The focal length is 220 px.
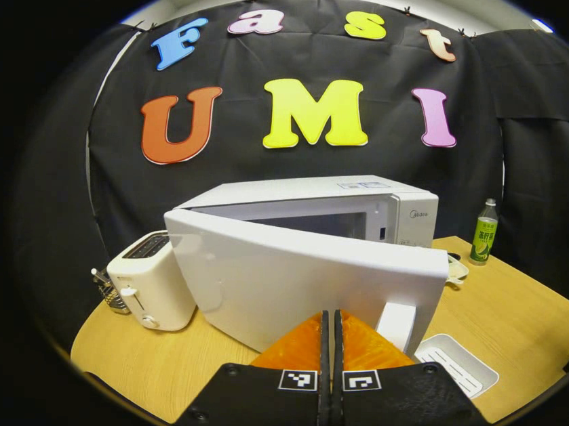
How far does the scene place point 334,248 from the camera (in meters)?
0.143

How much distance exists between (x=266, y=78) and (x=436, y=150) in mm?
725

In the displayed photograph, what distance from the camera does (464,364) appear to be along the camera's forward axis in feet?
0.504

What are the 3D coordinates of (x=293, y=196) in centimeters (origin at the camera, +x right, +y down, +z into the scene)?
(1.2, -2.7, 31.8)

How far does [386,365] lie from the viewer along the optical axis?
6.5cm

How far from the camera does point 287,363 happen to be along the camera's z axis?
79 millimetres

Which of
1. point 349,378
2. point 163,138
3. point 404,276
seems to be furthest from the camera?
point 163,138

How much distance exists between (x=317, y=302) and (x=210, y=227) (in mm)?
127

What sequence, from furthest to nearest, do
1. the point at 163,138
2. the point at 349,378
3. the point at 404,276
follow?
the point at 163,138, the point at 404,276, the point at 349,378

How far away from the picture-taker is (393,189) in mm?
330

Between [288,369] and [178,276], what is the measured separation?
14.86 inches

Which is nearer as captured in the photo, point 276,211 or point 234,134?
point 276,211

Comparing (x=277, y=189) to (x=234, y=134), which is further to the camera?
(x=234, y=134)

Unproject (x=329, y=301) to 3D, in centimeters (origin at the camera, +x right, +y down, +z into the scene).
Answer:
(3.2, 7.6, 14.9)

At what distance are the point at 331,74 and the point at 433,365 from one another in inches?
35.86

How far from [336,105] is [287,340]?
0.802 m

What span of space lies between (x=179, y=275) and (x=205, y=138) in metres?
0.507

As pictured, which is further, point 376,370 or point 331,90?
point 331,90

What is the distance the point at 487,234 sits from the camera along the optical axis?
0.381m

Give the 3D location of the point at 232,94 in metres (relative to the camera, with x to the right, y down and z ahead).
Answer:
(-0.210, -0.468, 0.649)

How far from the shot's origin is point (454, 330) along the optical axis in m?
0.247

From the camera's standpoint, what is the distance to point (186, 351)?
11.09 inches

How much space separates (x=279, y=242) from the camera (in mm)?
161
